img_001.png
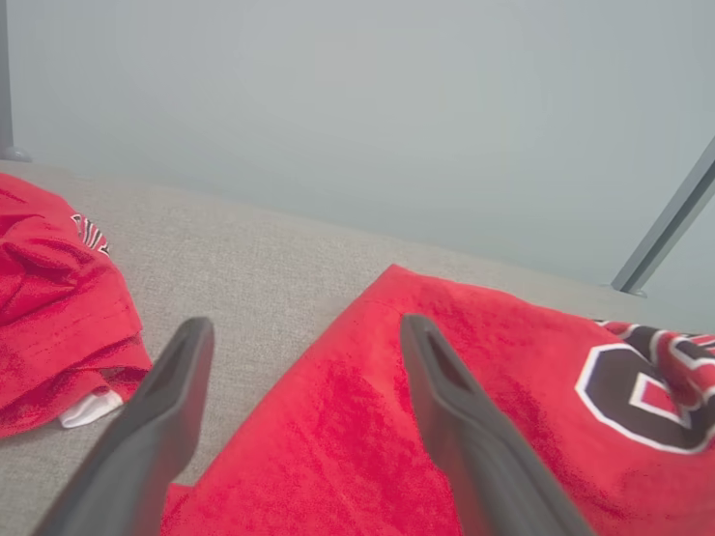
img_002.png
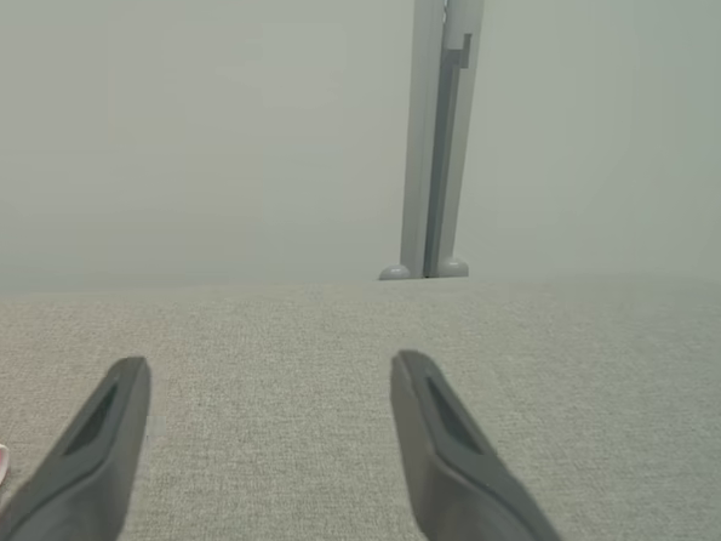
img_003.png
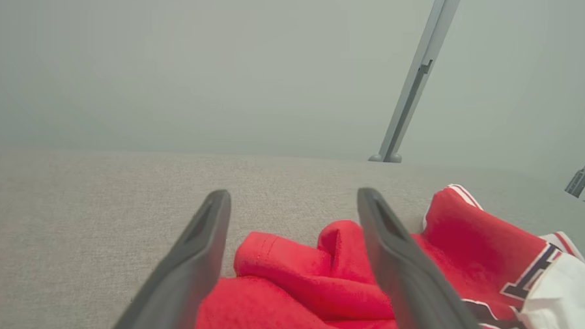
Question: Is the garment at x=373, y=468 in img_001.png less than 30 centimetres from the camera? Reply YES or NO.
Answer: YES

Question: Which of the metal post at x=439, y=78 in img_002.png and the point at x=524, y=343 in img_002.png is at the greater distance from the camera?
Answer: The metal post at x=439, y=78 in img_002.png, it's more distant.

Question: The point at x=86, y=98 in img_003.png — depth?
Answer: I'd say 57.6 centimetres.

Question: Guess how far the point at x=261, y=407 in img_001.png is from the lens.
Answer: I'd say 19.6 centimetres.

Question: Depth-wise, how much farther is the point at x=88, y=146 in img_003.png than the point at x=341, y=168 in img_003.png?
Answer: It's 17.4 centimetres deeper.

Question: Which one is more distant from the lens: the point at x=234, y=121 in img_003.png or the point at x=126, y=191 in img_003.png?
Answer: The point at x=234, y=121 in img_003.png is the more distant one.

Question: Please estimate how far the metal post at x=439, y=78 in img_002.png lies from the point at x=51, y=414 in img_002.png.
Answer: ~54.6 centimetres

